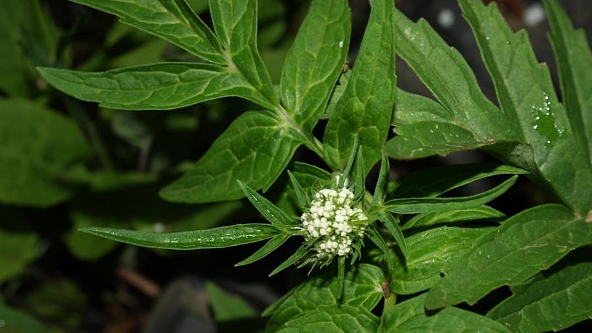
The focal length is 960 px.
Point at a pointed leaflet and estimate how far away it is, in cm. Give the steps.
Pixel: (152, 84)
Edges: (42, 77), (268, 101)
Apparent size = sqrt((268 - 42)^2 + (101 - 77)^2) = 227 px
Actual size ≈ 6.6 cm
Depth = focal length * actual size / apparent size = 960 * 6.6 / 227 = 27.9 cm
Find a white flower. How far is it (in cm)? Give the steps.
Pixel: (333, 222)
Edges: (329, 257), (337, 191)
Apparent size = sqrt((337 - 329)^2 + (257 - 191)^2) = 66 px
Actual size ≈ 1.8 cm
Depth = focal length * actual size / apparent size = 960 * 1.8 / 66 = 26.2 cm
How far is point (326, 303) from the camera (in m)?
0.276
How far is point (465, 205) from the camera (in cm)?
26.8
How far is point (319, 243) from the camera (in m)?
0.265
